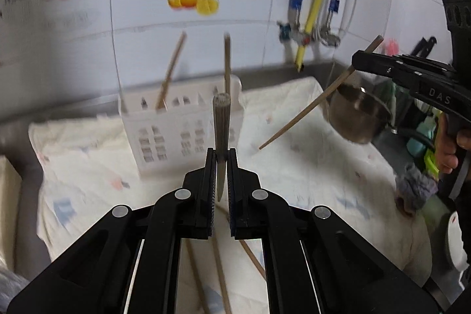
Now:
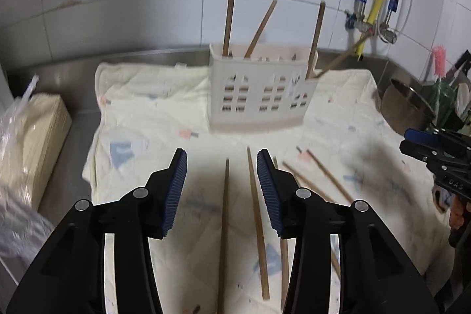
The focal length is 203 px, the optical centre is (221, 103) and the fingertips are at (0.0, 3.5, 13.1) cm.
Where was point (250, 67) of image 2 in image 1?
[160, 119]
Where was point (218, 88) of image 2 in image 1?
[133, 142]
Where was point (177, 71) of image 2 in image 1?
[100, 123]
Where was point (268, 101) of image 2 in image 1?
[188, 145]
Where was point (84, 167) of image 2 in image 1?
[37, 227]
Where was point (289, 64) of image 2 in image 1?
[200, 108]
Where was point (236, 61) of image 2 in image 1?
[143, 115]
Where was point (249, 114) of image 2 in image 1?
[173, 159]
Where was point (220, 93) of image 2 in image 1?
[137, 147]
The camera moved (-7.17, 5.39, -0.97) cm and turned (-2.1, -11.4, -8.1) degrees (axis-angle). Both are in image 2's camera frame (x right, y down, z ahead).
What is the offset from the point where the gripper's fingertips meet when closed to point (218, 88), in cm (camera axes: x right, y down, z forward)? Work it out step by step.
In image 1: (133, 142)
Lens distortion: too large to triangulate
Estimated depth: about 30.2 cm
Right of the camera = (x - centre x) * depth / focal length = (218 - 221) * 30.2 / 203 = -0.4 cm
Down from the camera = (y - centre y) * depth / focal length = (88 - 103) * 30.2 / 203 = -2.2 cm
From the fingertips = (right, down, depth) - fingertips = (-0.4, -2.2, 30.2) - (0.0, 3.5, 13.1) = (-0.4, -5.7, 17.1) cm
Between the fingers? no
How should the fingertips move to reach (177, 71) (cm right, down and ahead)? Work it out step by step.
In image 1: (100, 123)
Lens distortion: large, but it has little effect on this depth
Corrected for the turn = (100, 123) rotated by (2.1, 11.4, 8.1) degrees = (149, 101)
Parallax in y = 101 - 71 = 30 px
Pixels from centre = 101 - 103 = -2 px
Depth = (focal length * move down - pixels from centre * move ahead) / parallax = (203 * 5.39 - (-2) * (-0.97)) / 30 = (1094.17 - 1.94) / 30 = 1092.23 / 30 = 36.4 cm
Right of the camera: about -8.1 cm
Down from the camera: about -5.7 cm
From the fingertips = (right, down, depth) - fingertips = (-8.1, -5.7, 36.4) - (0.0, 3.5, 13.1) = (-8.1, -9.2, 23.3) cm
Between the fingers? no
